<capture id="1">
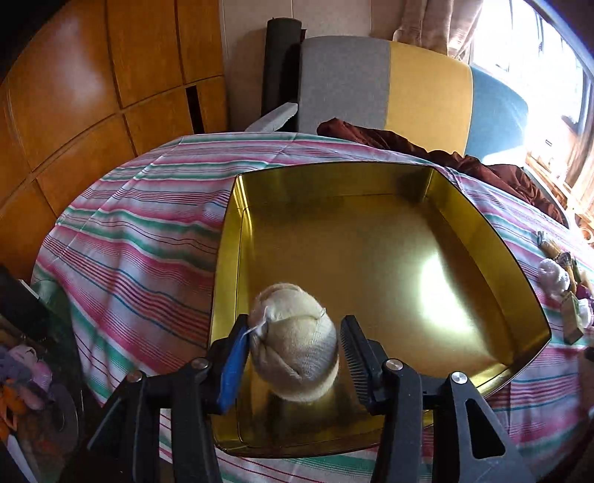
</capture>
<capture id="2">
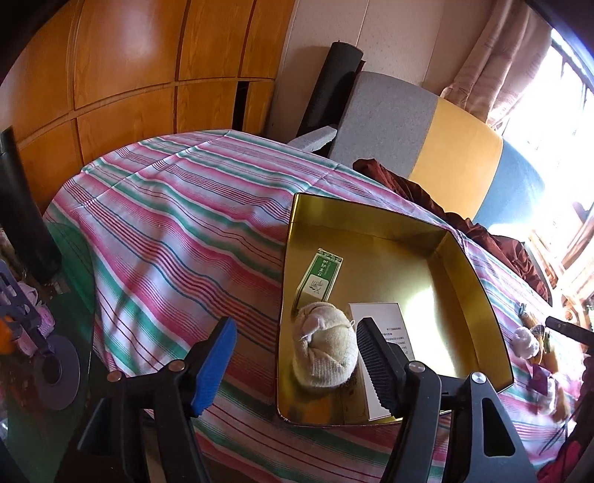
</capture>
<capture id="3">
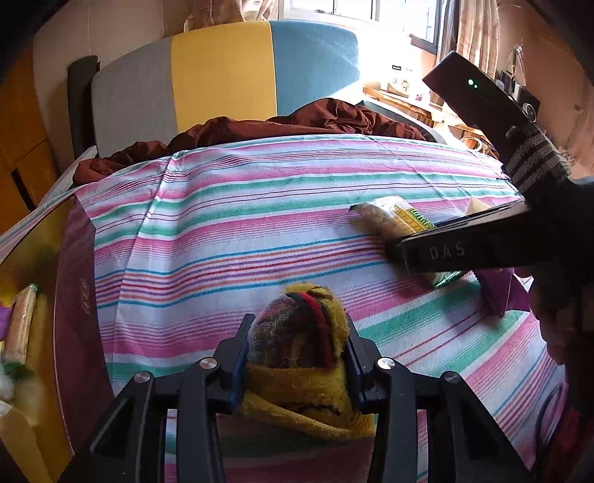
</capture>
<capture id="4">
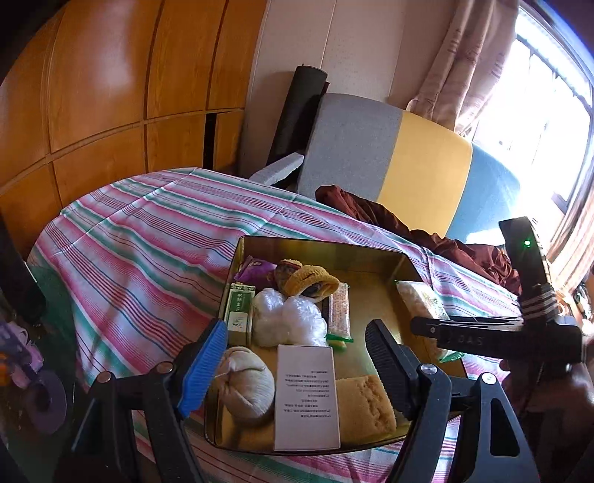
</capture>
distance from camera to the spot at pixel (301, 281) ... 273 millimetres
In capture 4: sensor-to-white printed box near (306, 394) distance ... 160 millimetres
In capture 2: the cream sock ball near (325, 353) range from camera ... 133 millimetres
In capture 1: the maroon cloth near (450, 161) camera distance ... 391 millimetres
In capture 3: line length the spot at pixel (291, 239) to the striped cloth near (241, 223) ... 47 millimetres
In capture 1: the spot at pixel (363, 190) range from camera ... 294 millimetres
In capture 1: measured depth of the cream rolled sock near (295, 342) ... 95 millimetres
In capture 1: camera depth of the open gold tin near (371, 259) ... 226 millimetres
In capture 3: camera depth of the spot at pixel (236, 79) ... 605 millimetres
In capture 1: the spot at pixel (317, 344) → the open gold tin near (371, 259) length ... 151 millimetres
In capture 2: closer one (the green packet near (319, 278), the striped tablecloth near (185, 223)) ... the green packet
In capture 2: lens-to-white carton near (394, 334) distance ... 165 millimetres
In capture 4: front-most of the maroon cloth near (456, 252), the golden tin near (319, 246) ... the golden tin
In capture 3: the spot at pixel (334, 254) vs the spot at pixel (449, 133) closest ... the spot at pixel (334, 254)
